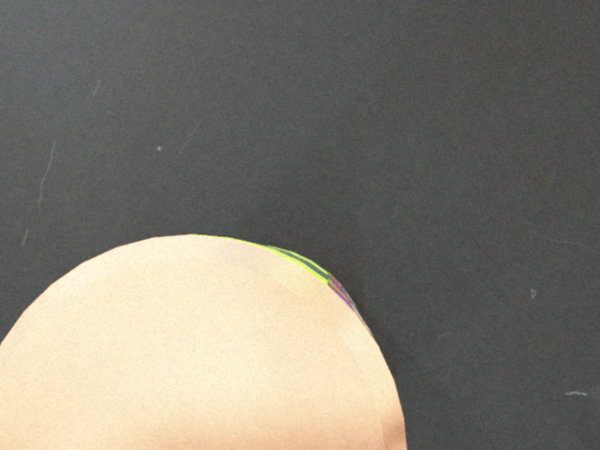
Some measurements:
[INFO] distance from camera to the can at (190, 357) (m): 0.100
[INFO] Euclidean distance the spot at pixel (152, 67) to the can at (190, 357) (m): 0.143
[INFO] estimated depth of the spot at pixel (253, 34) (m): 0.215
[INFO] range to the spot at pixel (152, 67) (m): 0.216
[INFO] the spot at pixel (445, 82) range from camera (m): 0.211
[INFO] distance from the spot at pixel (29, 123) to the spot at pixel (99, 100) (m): 0.026
